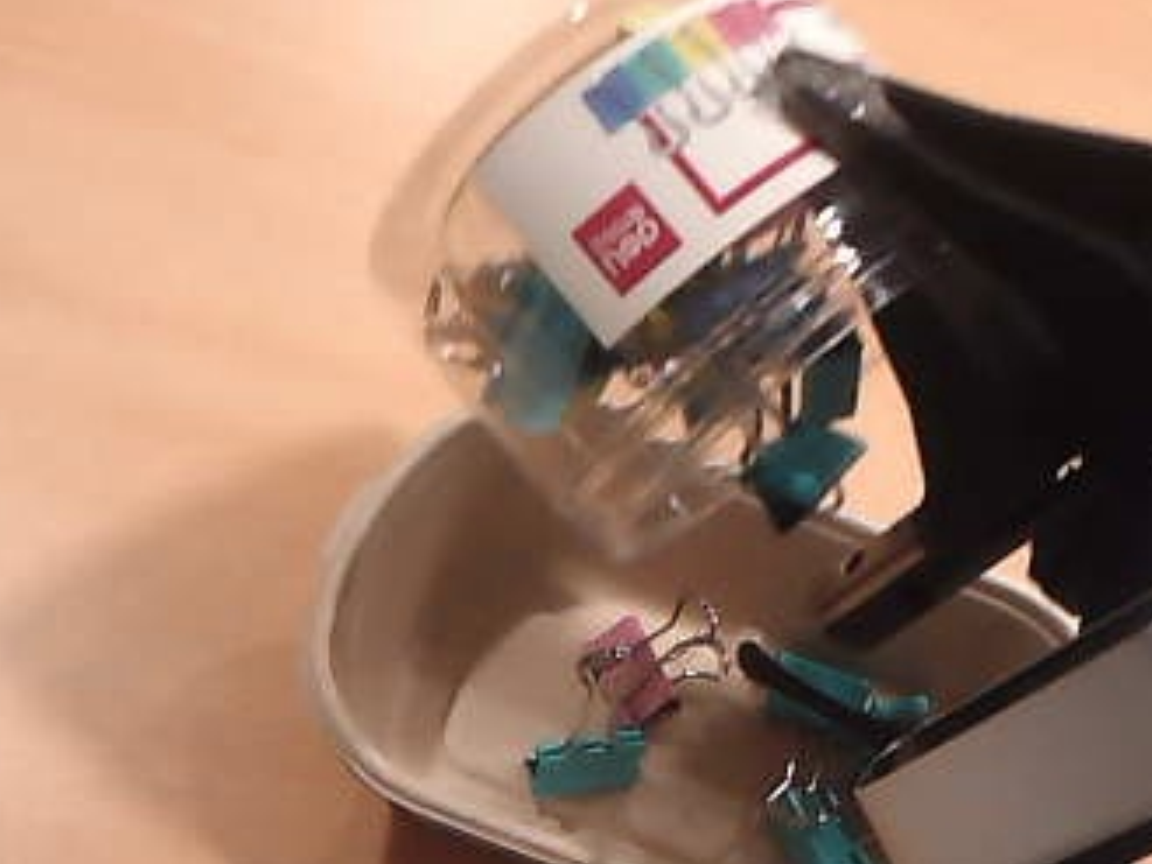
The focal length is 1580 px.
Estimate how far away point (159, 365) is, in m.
0.423
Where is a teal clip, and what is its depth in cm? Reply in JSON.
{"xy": [561, 764], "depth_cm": 38.0}
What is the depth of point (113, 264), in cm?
43.7
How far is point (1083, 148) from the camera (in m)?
0.270
